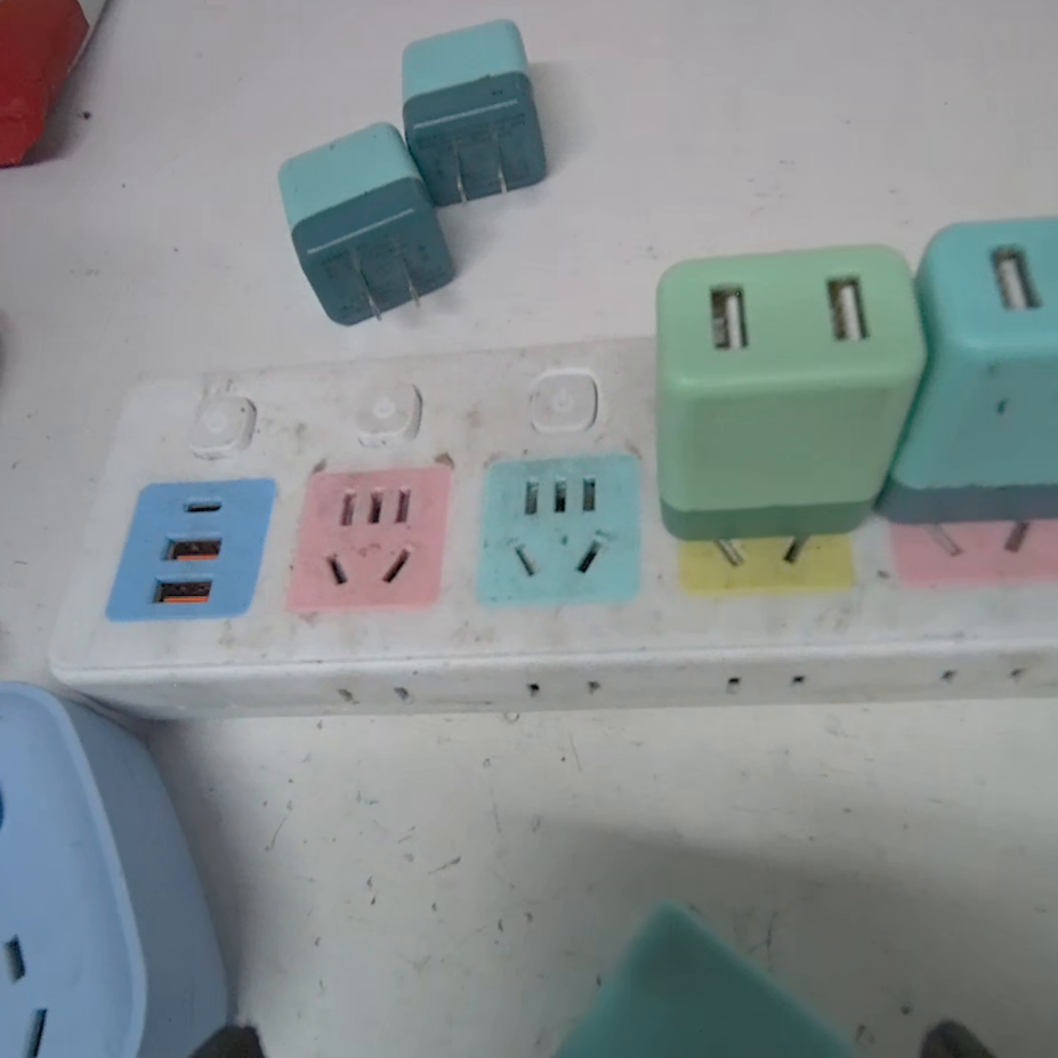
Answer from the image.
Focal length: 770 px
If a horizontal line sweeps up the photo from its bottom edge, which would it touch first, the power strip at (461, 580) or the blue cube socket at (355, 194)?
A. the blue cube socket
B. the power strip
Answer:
B.
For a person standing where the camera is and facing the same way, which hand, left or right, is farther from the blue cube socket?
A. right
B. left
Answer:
A.
